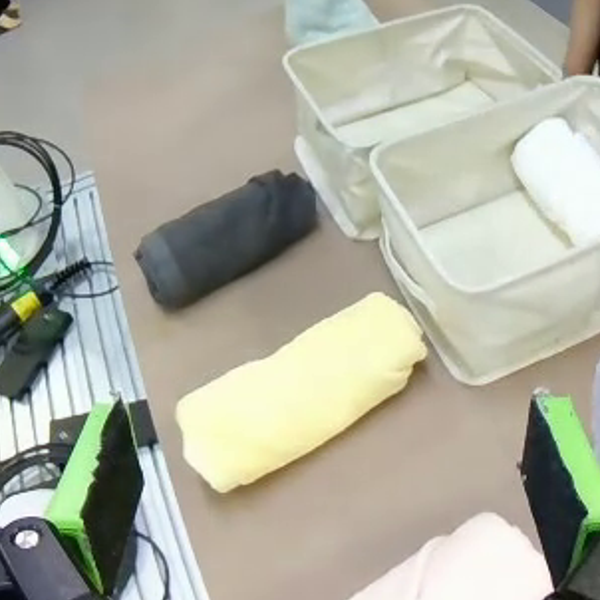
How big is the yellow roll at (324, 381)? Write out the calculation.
True size ≈ 23.7 cm
Opposite edges: (185, 457), (421, 329)
Size in the image = √((421 − 185)² + (457 − 329)²) = 268 px
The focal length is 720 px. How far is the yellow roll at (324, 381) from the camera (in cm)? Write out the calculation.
Distance = focal length × true size / size in the image = 720 × 23.7 / 268 = 63.7 cm
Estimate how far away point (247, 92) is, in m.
1.060
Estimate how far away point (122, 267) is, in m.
0.839
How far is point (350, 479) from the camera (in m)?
0.607
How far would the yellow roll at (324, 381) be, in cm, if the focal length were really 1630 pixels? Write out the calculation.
Distance = focal length × true size / size in the image = 1630 × 23.7 / 268 = 144.1 cm
